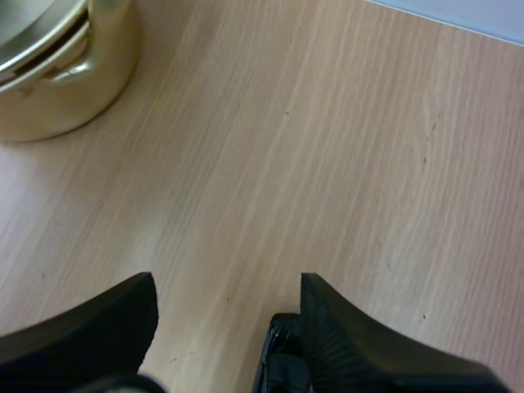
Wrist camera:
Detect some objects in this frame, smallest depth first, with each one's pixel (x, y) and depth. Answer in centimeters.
- black plastic object: [345, 350], 7.4 cm
- black plastic object: [111, 333], 9.1 cm
- gold metal pot: [62, 62], 12.9 cm
- black plastic object: [282, 368], 14.5 cm

